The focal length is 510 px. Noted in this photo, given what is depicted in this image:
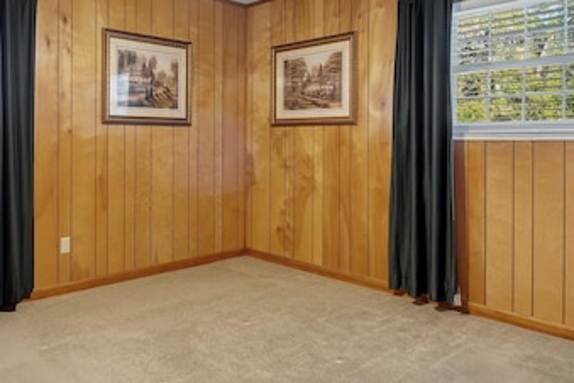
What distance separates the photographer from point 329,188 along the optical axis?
4532 mm

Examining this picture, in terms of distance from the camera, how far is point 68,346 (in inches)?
110

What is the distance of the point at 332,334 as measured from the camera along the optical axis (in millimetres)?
3227

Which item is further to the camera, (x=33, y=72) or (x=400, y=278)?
(x=400, y=278)

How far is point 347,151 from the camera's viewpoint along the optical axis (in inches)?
172

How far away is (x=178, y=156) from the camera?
4499 millimetres

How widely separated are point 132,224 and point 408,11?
2.72m

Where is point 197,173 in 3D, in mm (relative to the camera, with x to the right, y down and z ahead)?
(-850, -170, 4684)

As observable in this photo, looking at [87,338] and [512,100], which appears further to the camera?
[512,100]

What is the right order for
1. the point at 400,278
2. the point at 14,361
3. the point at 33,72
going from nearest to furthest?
1. the point at 14,361
2. the point at 33,72
3. the point at 400,278

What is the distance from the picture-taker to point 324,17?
444cm

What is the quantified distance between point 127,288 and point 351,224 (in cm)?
190

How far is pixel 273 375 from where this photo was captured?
104 inches

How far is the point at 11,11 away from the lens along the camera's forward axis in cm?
310

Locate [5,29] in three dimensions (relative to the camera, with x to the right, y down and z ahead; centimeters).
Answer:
(-188, -108, 307)

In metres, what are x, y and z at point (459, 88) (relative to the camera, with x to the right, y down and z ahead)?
(1.17, -0.73, 3.74)

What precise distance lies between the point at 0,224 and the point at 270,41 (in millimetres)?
2956

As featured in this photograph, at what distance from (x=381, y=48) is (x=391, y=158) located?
0.88 meters

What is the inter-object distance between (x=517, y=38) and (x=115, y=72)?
2.88 metres

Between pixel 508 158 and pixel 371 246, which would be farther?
pixel 371 246

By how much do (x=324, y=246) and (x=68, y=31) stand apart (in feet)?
9.11

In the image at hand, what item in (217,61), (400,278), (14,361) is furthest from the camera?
(217,61)

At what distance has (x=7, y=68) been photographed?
122 inches
